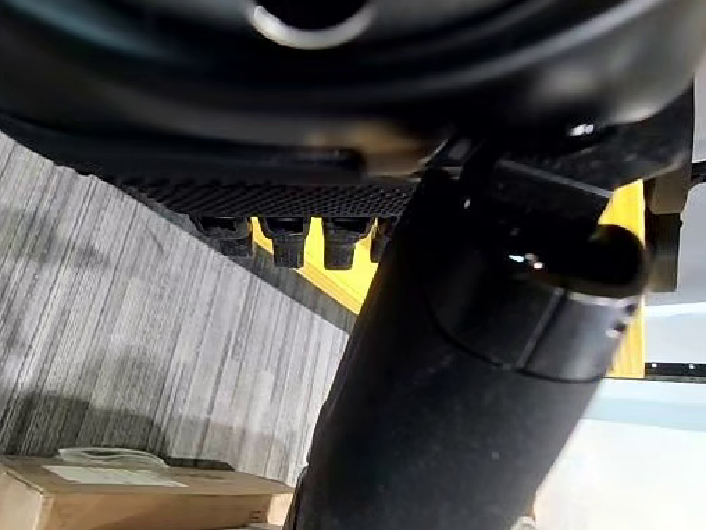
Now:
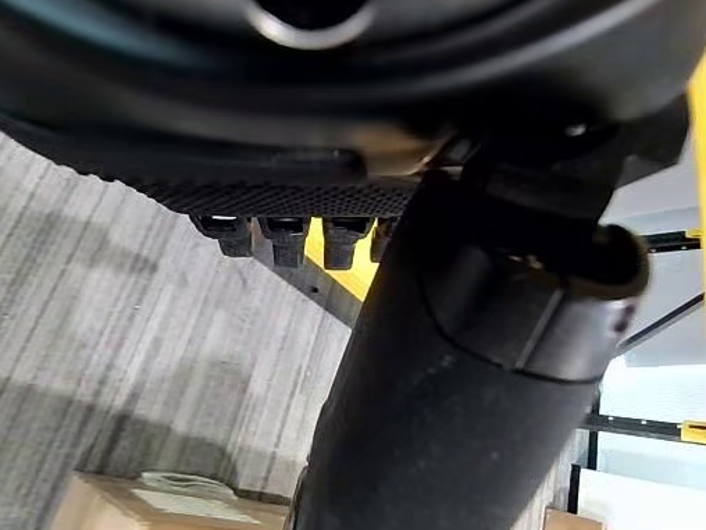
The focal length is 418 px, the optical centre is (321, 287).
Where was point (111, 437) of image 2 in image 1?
[21, 416]
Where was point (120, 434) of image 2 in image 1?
[30, 412]
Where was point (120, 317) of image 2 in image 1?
[17, 290]
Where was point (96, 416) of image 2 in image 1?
[1, 395]
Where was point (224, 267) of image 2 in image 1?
[136, 232]
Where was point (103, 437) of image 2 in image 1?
[11, 416]
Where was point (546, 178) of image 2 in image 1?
on the gripper
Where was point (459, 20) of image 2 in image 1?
on the gripper
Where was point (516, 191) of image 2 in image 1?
on the gripper
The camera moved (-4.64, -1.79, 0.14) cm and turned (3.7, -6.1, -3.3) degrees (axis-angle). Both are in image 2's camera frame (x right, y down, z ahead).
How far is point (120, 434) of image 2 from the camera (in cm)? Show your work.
Match in image 1: (30, 412)
Lens distortion: small
With the camera's turn undone = (30, 412) rotated by (-3.7, 6.1, 3.3) degrees = (80, 418)
Disparity in x = 80 - 120 = -40 px
Pixels from centre = 80 - 321 = -241 px
Depth = (focal length × move right - pixels from centre × move ahead) / disparity = (418 × (-4.64) - (-241) × 0.14) / (-40) = (-1939.52 - (-33.74)) / (-40) = -1905.78 / (-40) = 47.6 cm
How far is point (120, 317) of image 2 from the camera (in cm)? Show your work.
Match in image 1: (17, 290)
Lens distortion: small
With the camera's turn undone = (17, 290) rotated by (-3.7, 6.1, 3.3) degrees = (80, 301)
Disparity in x = 80 - 120 = -40 px
Pixels from centre = 80 - 321 = -241 px
Depth = (focal length × move right - pixels from centre × move ahead) / disparity = (418 × (-4.64) - (-241) × 0.14) / (-40) = (-1939.52 - (-33.74)) / (-40) = -1905.78 / (-40) = 47.6 cm
